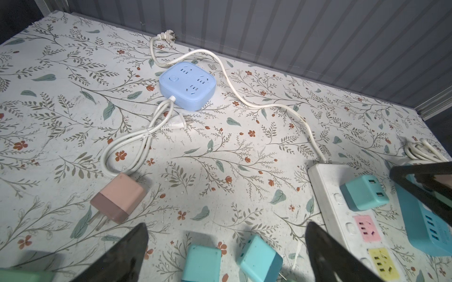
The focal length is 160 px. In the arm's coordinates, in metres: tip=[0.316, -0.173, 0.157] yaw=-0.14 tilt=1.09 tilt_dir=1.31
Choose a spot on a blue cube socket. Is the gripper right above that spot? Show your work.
Blue cube socket: pixel (186, 82)
Where the gripper would land: (201, 247)
Error right in the image ≈ -0.055 m
Error up in the image ≈ 0.262 m
Image right, in the arm's axes = (cos(yaw), sin(yaw)) = (cos(-0.14), sin(-0.14)) = (0.990, -0.140)
Image up, in the arm's axes = (-sin(yaw), cos(yaw)) = (0.140, 0.990)
Move = error right * image right + error up * image up = -0.055 * (0.990, -0.140) + 0.262 * (0.140, 0.990) = (-0.018, 0.267) m
New position = tip + move = (0.316, -0.173) + (-0.018, 0.267) = (0.298, 0.094) m
Length of the move = sqrt((-0.018)^2 + 0.267^2) = 0.268 m
Lined up (within 0.02 m)? 0.268 >= 0.02, so no
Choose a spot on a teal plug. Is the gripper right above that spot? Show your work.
Teal plug: pixel (363, 192)
Where the gripper would land: (201, 247)
Error right in the image ≈ 0.227 m
Error up in the image ≈ 0.063 m
Image right, in the arm's axes = (cos(yaw), sin(yaw)) = (cos(-0.14), sin(-0.14)) = (0.990, -0.140)
Image up, in the arm's axes = (-sin(yaw), cos(yaw)) = (0.140, 0.990)
Move = error right * image right + error up * image up = 0.227 * (0.990, -0.140) + 0.063 * (0.140, 0.990) = (0.234, 0.031) m
New position = tip + move = (0.316, -0.173) + (0.234, 0.031) = (0.550, -0.142) m
Length of the move = sqrt(0.234^2 + 0.031^2) = 0.236 m
Lined up (within 0.02 m)? 0.236 >= 0.02, so no
